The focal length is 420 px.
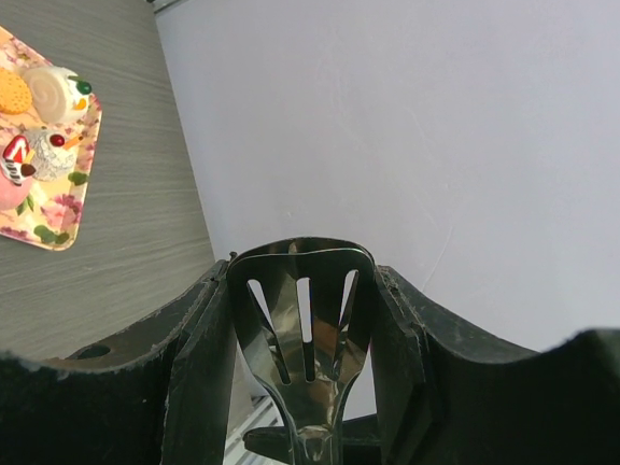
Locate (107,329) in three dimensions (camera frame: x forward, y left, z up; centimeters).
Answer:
(48.7, 23.3, -11.2)

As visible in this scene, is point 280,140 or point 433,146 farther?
point 280,140

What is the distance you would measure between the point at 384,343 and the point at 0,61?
1.694 feet

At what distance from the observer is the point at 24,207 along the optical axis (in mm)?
426

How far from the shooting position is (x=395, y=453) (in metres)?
0.101

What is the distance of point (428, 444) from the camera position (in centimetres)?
7.5

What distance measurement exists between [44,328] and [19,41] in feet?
1.043

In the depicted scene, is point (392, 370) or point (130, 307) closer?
point (392, 370)

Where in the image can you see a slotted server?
(304, 320)

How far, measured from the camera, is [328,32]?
2.102 ft

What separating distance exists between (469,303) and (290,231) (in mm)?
298

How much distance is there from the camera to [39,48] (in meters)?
0.485

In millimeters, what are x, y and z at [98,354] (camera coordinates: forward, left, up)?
(71, 35, -20)

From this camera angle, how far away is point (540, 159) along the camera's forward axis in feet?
1.835

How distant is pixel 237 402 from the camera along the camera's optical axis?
2.230 feet

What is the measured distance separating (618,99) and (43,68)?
678 mm

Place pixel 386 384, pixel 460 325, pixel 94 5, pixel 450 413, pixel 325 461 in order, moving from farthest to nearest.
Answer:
pixel 94 5 → pixel 325 461 → pixel 386 384 → pixel 460 325 → pixel 450 413

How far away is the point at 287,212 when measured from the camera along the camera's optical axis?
0.696m
